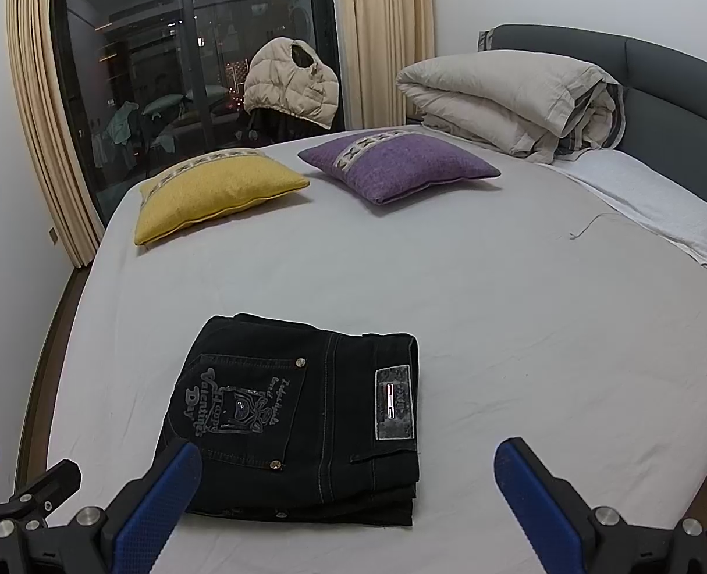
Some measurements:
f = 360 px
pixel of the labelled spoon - Not in this picture
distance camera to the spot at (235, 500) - 21 cm
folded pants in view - YES
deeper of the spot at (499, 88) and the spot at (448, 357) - The spot at (499, 88)
